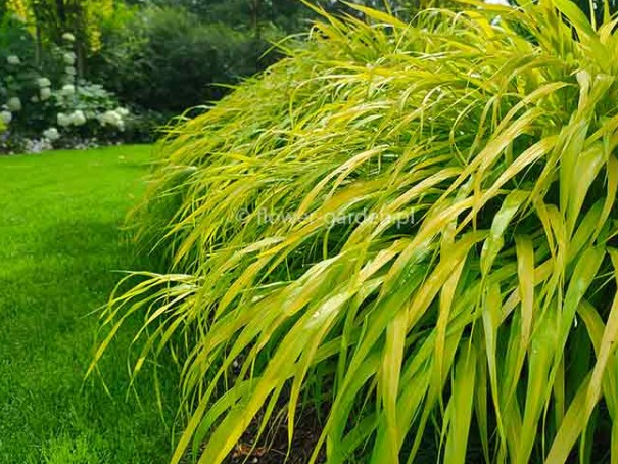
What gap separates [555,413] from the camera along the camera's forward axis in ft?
3.33

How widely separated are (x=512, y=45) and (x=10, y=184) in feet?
16.4

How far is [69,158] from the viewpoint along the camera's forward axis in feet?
24.9

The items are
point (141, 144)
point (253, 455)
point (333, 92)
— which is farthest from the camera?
point (141, 144)

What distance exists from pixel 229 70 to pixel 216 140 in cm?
1011

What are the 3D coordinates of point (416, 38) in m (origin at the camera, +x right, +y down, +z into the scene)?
(0.32, -0.58, 1.98)

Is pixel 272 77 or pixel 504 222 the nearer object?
pixel 504 222

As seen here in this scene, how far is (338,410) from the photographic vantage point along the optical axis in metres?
0.95

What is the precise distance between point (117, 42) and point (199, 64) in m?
1.42

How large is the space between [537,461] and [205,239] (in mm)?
867

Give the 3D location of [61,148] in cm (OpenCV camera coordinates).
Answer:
(-333, -112, 915)

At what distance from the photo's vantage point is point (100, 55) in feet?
36.9

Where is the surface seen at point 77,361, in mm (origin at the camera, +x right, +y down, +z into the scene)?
(-711, 396, 2091)

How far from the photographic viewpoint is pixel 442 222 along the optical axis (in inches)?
39.9

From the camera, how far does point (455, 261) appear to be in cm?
101

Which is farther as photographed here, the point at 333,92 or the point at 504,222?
the point at 333,92

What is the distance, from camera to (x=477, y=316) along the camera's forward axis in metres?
0.95

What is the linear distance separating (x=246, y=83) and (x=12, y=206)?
85.5 inches

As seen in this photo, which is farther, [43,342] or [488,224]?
[43,342]

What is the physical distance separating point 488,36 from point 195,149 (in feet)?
4.76

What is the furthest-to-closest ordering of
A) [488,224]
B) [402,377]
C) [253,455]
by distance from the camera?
1. [253,455]
2. [488,224]
3. [402,377]

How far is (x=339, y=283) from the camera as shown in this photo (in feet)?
3.55

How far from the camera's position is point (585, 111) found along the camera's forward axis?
1.08 m
